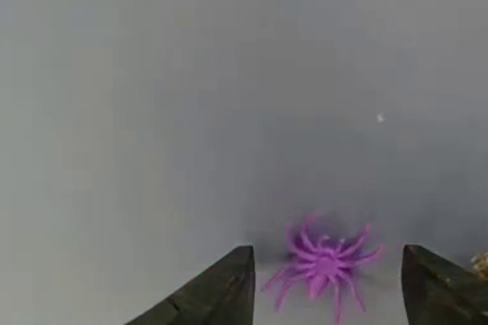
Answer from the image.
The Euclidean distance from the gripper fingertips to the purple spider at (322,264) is 0.3 centimeters.
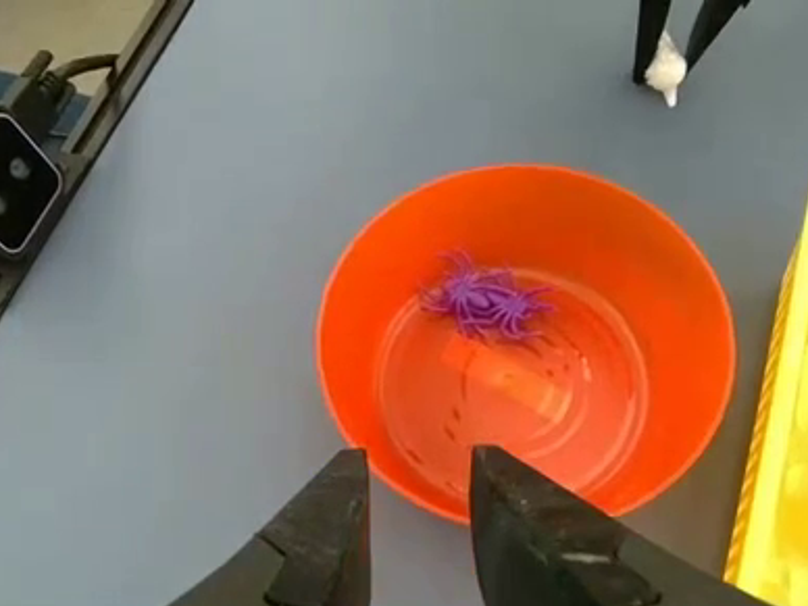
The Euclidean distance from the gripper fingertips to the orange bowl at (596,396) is 13.9 centimeters.
